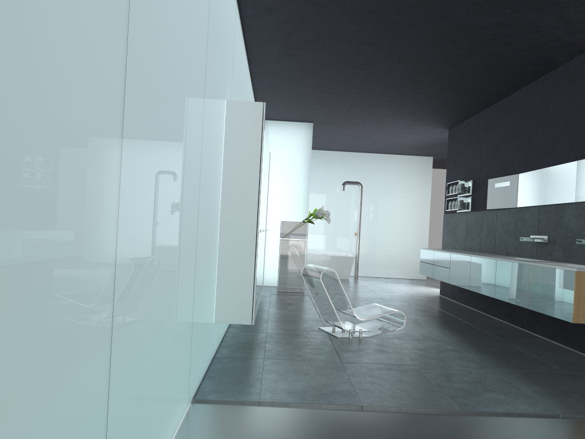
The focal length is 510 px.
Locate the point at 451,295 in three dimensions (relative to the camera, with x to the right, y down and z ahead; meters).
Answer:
(3.41, 1.40, 10.89)

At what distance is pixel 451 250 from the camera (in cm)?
970

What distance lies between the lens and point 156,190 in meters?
2.39

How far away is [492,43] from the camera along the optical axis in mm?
6331

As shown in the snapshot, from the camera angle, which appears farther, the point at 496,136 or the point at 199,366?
the point at 496,136

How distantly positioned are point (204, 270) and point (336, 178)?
11.6m

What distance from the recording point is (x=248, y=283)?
5.03 m

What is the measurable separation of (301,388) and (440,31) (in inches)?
176

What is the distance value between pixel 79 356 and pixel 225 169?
11.9 feet

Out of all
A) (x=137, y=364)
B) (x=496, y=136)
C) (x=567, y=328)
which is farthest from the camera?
(x=496, y=136)

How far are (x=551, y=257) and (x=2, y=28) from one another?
7283 mm

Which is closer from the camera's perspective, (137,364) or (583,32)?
(137,364)

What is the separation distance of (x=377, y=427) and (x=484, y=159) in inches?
284

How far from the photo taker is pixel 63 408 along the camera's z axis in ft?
4.71

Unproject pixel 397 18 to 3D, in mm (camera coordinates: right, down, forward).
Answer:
(1196, -2411, 5749)

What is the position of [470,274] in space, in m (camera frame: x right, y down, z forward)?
(2.79, 0.69, 7.93)

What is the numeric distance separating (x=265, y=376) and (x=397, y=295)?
7.12m

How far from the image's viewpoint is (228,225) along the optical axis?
5.02 meters

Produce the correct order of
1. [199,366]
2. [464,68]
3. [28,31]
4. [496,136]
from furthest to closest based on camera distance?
[496,136]
[464,68]
[199,366]
[28,31]

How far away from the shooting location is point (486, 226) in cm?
919

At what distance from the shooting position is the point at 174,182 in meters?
2.78

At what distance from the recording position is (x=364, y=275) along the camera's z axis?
50.6 ft

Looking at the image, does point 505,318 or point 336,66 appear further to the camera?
point 505,318
